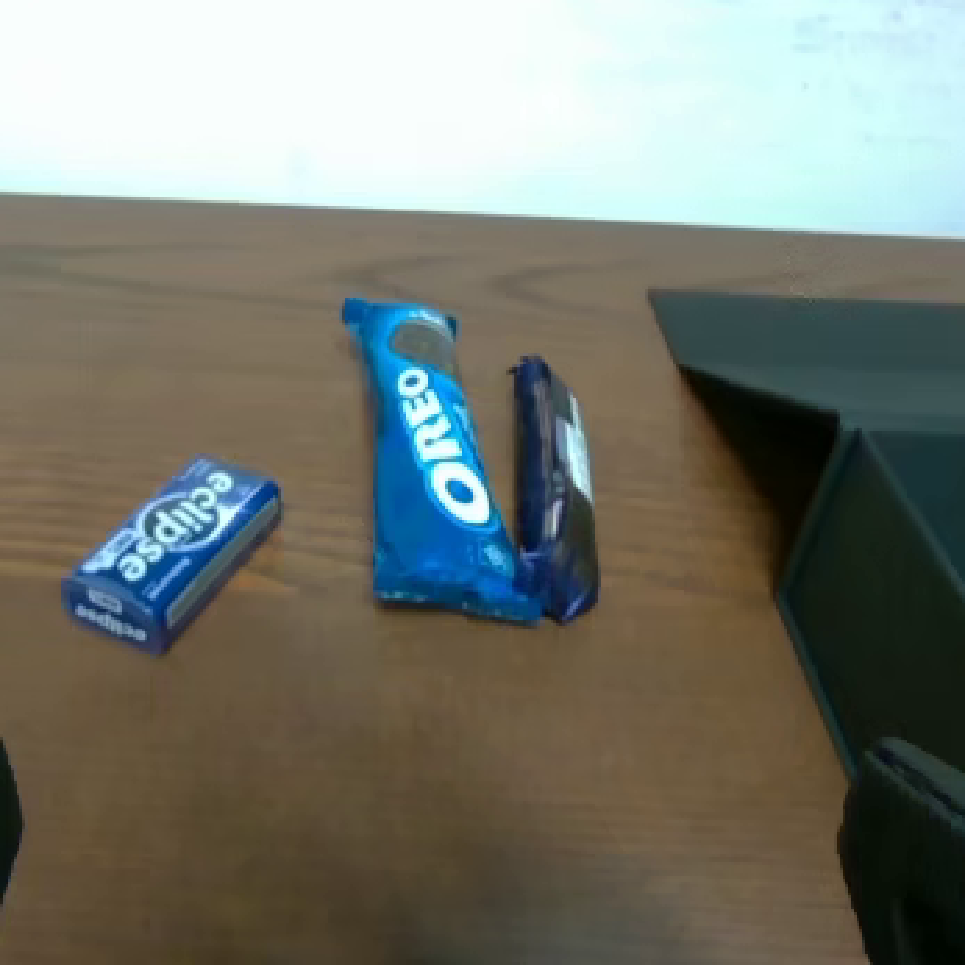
Question: Panning a tight window horizontally from the small blue Eclipse gum packet at (x=173, y=552) toward the blue Oreo packet at (x=446, y=557): is that a pan to the right or left?
Answer: right

Question: Is it untrue that the blue Oreo packet at (x=446, y=557) is not right of the small blue Eclipse gum packet at (x=173, y=552)?
Answer: yes

